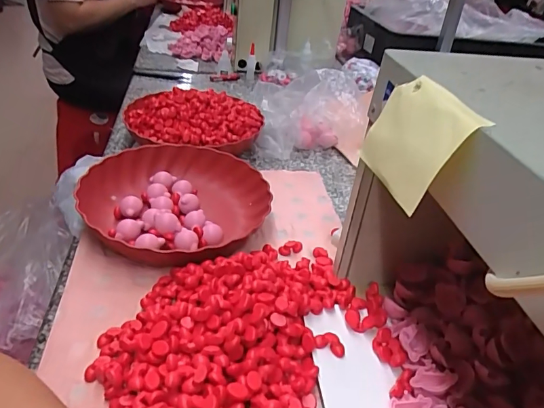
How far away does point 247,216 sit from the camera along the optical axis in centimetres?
61.1

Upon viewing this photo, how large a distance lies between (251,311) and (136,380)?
0.12 meters

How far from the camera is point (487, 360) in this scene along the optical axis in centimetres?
38.3

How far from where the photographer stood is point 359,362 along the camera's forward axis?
0.42 meters

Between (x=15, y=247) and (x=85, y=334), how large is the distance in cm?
90.2

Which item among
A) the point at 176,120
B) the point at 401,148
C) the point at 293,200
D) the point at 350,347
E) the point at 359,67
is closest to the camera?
the point at 401,148

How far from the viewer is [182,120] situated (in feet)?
2.40

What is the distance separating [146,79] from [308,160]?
53.7cm

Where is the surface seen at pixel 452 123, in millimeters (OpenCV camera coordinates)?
(108, -48, 259)

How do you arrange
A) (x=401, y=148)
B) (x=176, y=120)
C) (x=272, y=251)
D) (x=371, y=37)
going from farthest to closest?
(x=371, y=37) → (x=176, y=120) → (x=272, y=251) → (x=401, y=148)

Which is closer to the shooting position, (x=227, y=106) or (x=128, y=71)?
(x=227, y=106)

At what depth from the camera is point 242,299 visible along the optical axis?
1.337ft

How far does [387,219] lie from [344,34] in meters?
1.13

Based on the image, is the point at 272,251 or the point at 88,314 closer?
the point at 88,314

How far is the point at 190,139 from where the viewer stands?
68.9cm

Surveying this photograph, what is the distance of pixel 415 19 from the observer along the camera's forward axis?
1.17m

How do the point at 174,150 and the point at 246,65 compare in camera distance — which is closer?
the point at 174,150

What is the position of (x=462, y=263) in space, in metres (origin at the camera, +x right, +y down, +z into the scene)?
(0.201, 0.063, 0.454)

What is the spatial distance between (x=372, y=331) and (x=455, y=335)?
7.8 centimetres

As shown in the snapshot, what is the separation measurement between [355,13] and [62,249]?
1261 mm

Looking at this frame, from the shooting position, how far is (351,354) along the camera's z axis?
42.4cm

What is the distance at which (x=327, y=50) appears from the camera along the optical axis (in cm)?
108.9

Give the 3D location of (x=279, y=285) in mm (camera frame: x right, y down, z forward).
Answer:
(8, 86, 455)
